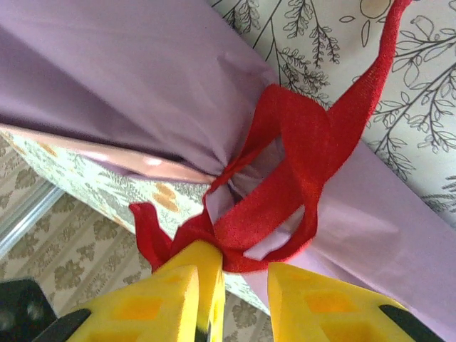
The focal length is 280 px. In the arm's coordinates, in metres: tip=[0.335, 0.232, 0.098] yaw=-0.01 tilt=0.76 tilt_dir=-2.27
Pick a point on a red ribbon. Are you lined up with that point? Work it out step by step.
Red ribbon: at (320, 138)
Spot straight below the gripper: (282, 189)
Gap right in the picture ~ 0.006 m
Gap up in the picture ~ 0.019 m
Picture right, in the arm's axes = (cos(yaw), sin(yaw)) = (cos(-0.01), sin(-0.01)) = (1.000, -0.010)
Picture up, in the arm's axes = (-sin(yaw), cos(yaw)) = (0.010, 1.000)
Move = gap right * picture right + gap up * picture up = 0.006 * (1.000, -0.010) + 0.019 * (0.010, 1.000) = (0.006, 0.019) m
Goal = tip + move = (0.335, 0.232) + (0.006, 0.019) = (0.341, 0.251) m
Distance to move = sqrt(0.006**2 + 0.019**2) = 0.01992 m
Lined up (within 0.02 m)? 0.01992 < 0.02, so yes
